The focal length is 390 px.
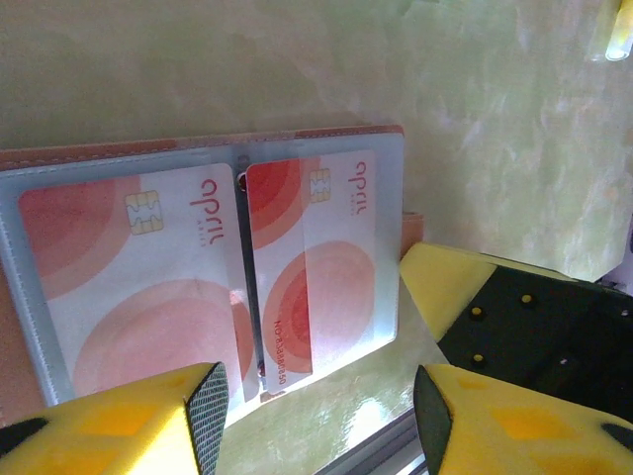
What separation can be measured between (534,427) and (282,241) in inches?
3.47

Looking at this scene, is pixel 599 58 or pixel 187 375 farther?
pixel 599 58

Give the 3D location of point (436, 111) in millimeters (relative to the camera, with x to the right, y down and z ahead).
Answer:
(59, -62, 191)

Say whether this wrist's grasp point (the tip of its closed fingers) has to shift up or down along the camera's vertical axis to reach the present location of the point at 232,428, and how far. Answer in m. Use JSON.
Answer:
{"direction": "down", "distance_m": 0.045}

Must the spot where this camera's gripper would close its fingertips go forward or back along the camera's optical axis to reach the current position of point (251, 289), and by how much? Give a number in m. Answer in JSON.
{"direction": "forward", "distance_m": 0.036}

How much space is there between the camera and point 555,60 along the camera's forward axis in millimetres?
260

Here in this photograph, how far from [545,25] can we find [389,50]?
148mm

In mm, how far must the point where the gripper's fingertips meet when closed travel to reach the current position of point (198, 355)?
49

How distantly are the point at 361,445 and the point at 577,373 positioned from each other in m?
0.12

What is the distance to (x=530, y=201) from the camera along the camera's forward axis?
0.28 meters

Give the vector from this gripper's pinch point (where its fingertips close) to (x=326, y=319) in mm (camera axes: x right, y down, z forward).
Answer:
(3, 2, 57)

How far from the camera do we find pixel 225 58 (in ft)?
0.40

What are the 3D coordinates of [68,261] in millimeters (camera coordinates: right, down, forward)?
(-62, 6, 96)

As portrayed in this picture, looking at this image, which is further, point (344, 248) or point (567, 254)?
point (567, 254)

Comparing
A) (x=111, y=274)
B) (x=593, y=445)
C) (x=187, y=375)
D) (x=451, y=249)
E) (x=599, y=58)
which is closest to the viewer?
(x=593, y=445)

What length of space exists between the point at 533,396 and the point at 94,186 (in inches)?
4.23

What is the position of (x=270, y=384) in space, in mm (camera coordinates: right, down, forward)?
(-17, 55, 145)

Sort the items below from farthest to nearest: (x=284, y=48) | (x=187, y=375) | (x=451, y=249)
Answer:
(x=451, y=249)
(x=284, y=48)
(x=187, y=375)

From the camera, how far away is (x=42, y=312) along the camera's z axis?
0.10 meters

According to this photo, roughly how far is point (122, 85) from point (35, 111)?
0.02 m

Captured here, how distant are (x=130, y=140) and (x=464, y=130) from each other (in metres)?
0.17

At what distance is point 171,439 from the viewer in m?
0.06

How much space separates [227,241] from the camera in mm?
122

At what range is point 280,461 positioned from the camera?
17.2cm

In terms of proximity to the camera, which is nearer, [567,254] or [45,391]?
[45,391]

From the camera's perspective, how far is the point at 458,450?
0.07 meters

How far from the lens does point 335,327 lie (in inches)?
6.12
